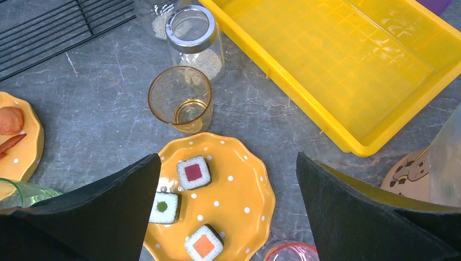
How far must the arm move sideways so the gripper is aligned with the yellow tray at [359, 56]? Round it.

Right: 23 centimeters.

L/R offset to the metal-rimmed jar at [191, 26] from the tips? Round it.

Left: 5 centimeters.

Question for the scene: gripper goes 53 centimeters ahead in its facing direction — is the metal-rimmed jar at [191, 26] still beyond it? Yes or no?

No.

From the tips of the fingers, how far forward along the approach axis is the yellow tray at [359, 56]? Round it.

Approx. 27 centimeters.

